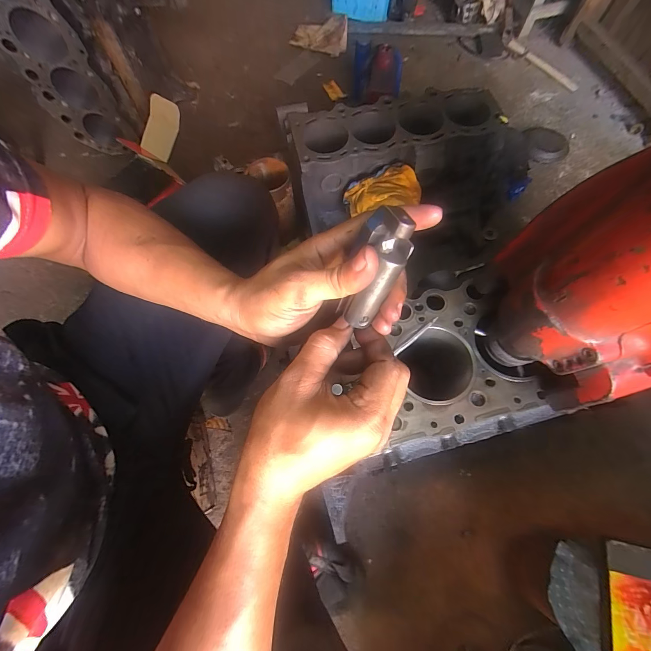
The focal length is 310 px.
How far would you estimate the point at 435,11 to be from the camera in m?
1.109

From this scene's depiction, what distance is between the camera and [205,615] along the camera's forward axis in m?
0.173

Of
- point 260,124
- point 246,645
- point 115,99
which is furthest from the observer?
point 260,124

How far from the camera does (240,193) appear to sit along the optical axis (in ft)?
1.187

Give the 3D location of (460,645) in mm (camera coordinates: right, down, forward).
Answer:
(225, 534, 523)

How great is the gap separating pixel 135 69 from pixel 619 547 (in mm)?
1434

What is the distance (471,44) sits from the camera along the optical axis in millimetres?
1023

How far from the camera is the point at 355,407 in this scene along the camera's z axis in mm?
185

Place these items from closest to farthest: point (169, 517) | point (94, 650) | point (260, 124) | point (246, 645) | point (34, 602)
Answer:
point (246, 645) → point (34, 602) → point (94, 650) → point (169, 517) → point (260, 124)

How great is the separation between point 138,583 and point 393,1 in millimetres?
1646

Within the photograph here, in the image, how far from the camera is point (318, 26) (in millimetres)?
1092

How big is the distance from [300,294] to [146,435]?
294mm

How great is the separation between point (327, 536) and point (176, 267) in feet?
1.799

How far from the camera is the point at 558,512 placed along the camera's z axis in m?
0.580

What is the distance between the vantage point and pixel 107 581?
301 mm

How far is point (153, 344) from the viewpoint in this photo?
381mm

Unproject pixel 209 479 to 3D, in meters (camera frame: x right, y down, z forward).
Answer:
(-0.233, 0.308, 0.628)

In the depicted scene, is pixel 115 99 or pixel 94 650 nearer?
pixel 94 650

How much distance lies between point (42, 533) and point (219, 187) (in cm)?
34.7

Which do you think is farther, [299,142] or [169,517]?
[299,142]

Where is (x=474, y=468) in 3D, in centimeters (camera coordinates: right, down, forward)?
(29.7, 28.5, 62.4)

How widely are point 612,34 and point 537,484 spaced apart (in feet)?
4.439

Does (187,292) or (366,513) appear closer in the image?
(187,292)
